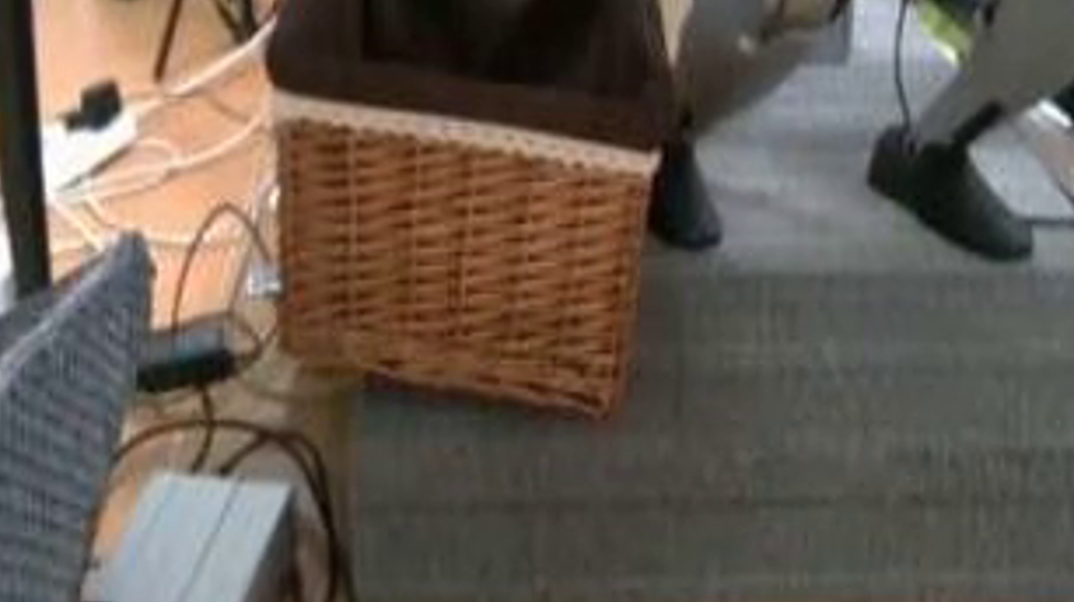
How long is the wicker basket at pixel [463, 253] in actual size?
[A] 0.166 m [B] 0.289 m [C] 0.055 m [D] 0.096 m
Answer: B
